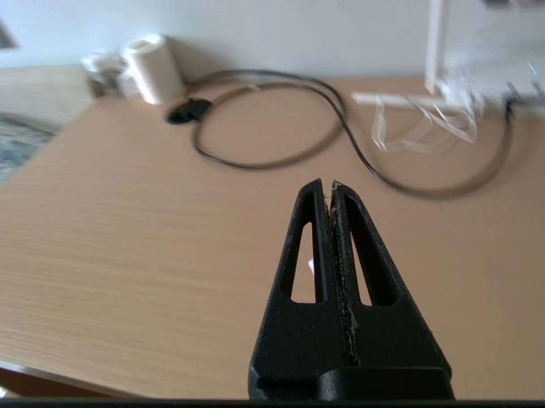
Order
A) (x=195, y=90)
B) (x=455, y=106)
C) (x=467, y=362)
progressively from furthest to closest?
1. (x=195, y=90)
2. (x=455, y=106)
3. (x=467, y=362)

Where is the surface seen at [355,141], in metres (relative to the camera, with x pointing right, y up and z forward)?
(0.119, 0.090, 0.528)

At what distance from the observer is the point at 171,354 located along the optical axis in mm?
364

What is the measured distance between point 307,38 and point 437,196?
387 millimetres

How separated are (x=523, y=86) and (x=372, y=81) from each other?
23.4cm

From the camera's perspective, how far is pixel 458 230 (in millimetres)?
383

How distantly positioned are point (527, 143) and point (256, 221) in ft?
1.170

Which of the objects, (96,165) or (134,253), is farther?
(96,165)

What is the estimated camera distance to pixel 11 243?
1.735ft

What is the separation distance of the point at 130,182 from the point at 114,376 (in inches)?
11.69

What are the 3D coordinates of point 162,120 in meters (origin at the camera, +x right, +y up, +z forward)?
(-0.198, 0.149, 0.680)

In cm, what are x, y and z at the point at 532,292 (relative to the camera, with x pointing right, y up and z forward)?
(23.7, -8.1, 32.1)

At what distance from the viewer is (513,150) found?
0.446 metres

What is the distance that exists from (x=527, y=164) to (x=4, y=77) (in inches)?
43.30

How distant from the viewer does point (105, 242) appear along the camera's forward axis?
1.612 ft

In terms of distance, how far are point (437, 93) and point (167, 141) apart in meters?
0.439

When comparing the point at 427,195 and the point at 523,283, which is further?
the point at 427,195

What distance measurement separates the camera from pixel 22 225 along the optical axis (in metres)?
0.552

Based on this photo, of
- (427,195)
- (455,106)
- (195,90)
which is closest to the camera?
(427,195)

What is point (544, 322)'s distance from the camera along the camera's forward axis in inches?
11.88

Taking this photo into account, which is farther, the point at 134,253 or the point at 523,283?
the point at 134,253

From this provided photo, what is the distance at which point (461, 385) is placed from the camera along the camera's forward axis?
283 millimetres

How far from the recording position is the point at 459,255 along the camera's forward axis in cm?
36.4
